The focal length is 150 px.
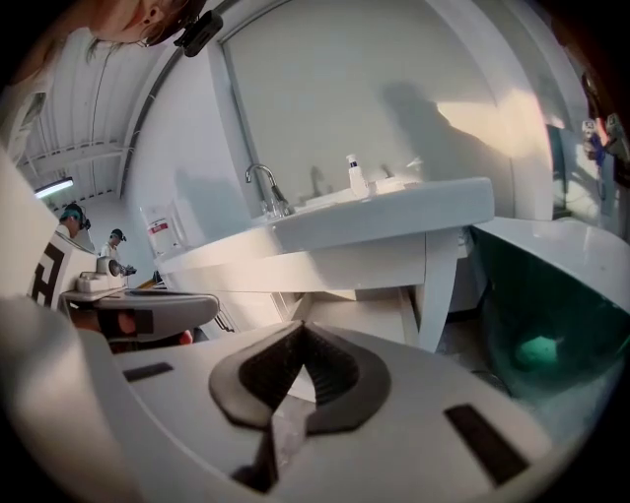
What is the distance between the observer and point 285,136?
0.71m

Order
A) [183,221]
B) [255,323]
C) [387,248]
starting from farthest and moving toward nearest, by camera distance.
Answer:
[183,221] → [255,323] → [387,248]

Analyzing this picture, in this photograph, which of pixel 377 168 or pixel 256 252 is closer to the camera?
pixel 256 252

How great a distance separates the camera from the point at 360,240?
0.17m

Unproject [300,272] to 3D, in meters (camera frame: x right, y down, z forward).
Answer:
(-0.026, 0.037, 0.262)

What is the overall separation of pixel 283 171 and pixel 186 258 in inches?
27.41

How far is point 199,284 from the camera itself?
429mm

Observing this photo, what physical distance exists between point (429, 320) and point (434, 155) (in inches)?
30.56

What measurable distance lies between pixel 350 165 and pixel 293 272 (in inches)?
17.63

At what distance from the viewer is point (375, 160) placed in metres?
0.64

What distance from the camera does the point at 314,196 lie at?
79.8 cm

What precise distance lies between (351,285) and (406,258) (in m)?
0.10

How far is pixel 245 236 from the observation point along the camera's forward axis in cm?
22.0

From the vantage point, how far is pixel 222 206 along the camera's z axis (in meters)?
0.85

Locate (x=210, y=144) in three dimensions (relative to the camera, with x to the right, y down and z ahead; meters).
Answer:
(-0.661, -0.691, 0.698)

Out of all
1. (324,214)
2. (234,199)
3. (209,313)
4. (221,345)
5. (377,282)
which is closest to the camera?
(221,345)

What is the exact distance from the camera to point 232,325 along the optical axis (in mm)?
458

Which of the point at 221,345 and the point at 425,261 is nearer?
the point at 221,345

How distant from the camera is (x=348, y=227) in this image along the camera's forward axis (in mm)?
165

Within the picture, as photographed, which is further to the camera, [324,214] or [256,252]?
[256,252]

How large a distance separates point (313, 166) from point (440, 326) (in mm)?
832

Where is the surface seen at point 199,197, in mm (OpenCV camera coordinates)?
(-854, -406, 894)

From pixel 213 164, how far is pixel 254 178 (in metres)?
0.29
